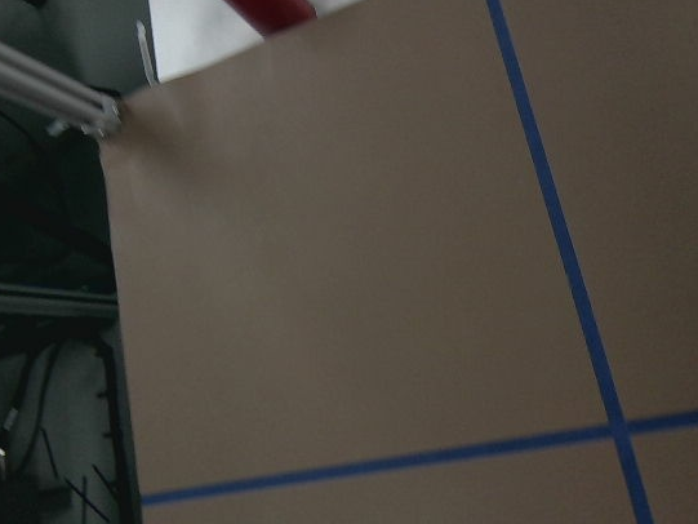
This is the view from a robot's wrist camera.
Prompt: Measure the straight-line distance from the point at <323, 449> to the point at <409, 283>. (in millimeters)
Response: 159 mm

Prompt: So how far away from us is the point at <387, 307> in this picture (millimeters)?
Response: 504 mm

Prompt: For this image, determine the depth of the point at <409, 283>. (in millimeters)
Response: 500 mm

Prompt: checking depth order, the point at <543, 296> or the point at <209, 258> nearer the camera?
Response: the point at <543, 296>

Prompt: Estimate the camera's range to the point at <323, 449>. (in millimeters)
Response: 507 mm

Prompt: What's the depth of the point at <680, 66> in this frame (millimeters)?
Response: 445 mm

Prompt: I'd like the distance from the camera to the point at <253, 489>. (in millimeters)
Response: 527 mm

